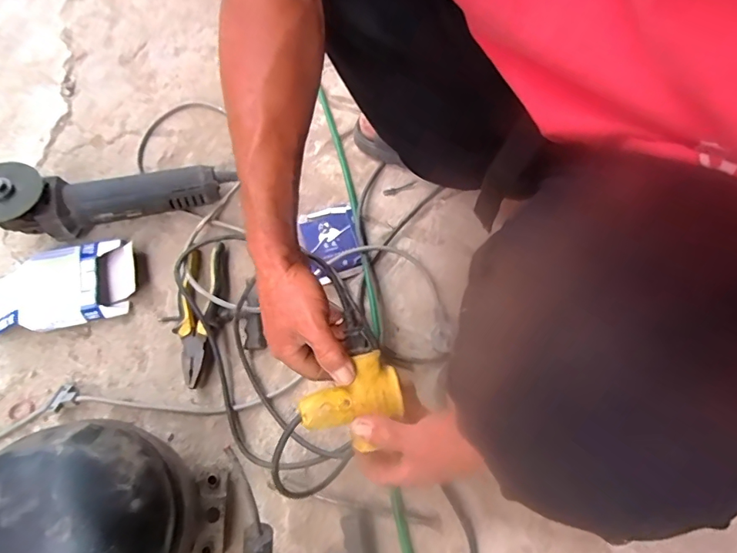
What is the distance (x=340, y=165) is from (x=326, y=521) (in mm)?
487

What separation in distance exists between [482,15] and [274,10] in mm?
151

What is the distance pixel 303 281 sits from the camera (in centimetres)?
39.4

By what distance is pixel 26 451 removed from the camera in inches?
14.36

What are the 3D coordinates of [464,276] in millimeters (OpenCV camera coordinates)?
(128, 1, 620)

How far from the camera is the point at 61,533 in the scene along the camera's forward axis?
13.17 inches

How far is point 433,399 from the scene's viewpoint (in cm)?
54.6

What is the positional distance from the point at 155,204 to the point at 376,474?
1.484 ft

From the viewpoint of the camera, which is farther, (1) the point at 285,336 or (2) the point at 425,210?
(2) the point at 425,210

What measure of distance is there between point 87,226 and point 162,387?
0.249 metres

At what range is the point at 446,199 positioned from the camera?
2.177ft

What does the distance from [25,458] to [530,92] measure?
0.458 meters

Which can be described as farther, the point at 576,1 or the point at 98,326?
the point at 98,326

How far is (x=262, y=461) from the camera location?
1.784ft

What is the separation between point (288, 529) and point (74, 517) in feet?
0.817

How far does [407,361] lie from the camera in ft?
1.912

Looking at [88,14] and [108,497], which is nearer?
[108,497]

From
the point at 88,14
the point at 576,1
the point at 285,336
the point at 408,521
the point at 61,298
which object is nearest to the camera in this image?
the point at 576,1

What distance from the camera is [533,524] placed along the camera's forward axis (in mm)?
508

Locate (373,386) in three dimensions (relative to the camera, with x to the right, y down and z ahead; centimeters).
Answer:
(0.4, 9.7, 40.9)

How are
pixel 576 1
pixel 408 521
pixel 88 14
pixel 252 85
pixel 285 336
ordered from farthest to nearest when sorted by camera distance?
pixel 88 14 → pixel 408 521 → pixel 285 336 → pixel 252 85 → pixel 576 1

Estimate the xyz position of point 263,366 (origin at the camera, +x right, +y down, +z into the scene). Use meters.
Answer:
(-0.133, 0.115, 0.583)

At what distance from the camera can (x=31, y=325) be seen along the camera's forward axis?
57.6 centimetres
